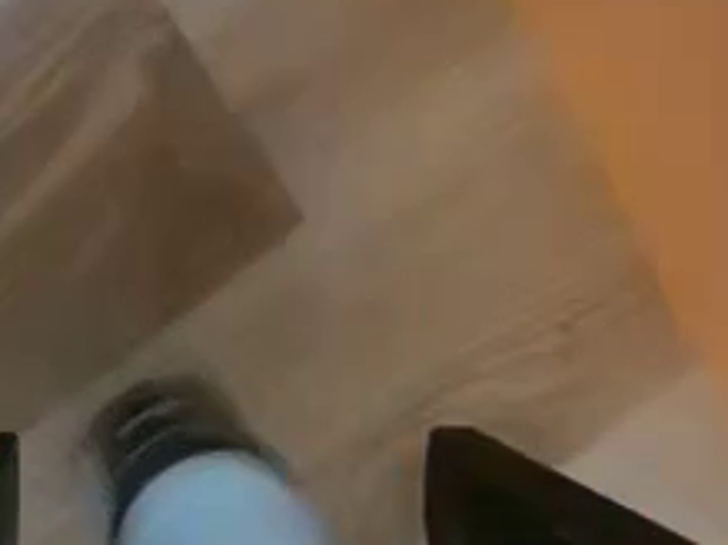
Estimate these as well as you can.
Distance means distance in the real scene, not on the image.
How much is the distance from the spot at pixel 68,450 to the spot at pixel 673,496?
roughly 76 mm
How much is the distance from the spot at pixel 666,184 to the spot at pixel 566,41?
roughly 21 mm
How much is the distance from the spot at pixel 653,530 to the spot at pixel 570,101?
roughly 58 mm
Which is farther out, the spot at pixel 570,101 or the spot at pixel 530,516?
The spot at pixel 570,101, I'd say.
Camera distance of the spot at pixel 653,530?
The camera is 86 mm from the spot at pixel 653,530.
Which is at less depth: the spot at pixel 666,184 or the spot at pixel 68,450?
Pretty sure it's the spot at pixel 68,450.
